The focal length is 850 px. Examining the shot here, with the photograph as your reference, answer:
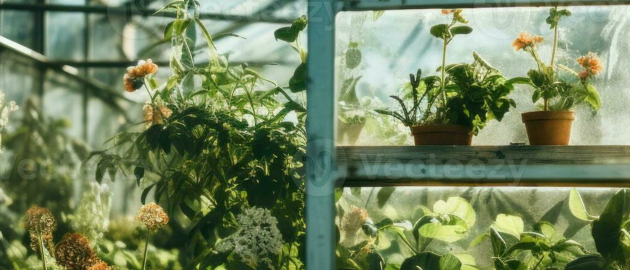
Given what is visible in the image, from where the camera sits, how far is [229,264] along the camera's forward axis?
3122 millimetres

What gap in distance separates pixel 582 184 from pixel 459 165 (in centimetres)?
39

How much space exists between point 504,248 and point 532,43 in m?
0.62

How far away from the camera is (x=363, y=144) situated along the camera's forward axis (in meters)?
2.53

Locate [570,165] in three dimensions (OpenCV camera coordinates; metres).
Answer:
(0.74, 0.09, 2.40)

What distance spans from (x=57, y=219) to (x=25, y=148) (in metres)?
0.61

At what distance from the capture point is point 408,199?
261cm

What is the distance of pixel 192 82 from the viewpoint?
3.51 meters

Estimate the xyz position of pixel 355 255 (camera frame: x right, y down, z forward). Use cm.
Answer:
(13, 40, 278)

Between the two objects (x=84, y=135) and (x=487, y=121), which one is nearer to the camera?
(x=487, y=121)

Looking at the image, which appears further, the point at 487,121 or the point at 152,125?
the point at 152,125

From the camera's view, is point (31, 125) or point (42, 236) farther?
point (31, 125)

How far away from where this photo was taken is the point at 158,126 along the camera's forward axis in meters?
3.24

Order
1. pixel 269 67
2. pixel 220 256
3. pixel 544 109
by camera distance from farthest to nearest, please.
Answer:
pixel 269 67
pixel 220 256
pixel 544 109

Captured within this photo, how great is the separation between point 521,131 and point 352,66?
0.55 meters

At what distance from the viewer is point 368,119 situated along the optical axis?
2555 millimetres

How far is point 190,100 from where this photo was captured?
344 cm

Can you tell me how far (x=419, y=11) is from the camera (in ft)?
8.46

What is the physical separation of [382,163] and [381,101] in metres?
0.20

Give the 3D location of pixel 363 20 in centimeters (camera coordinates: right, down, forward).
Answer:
(15, -35, 257)

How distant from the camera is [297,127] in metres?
3.21

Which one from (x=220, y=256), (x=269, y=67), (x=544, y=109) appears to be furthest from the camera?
(x=269, y=67)

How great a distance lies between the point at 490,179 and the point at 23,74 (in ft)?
16.5
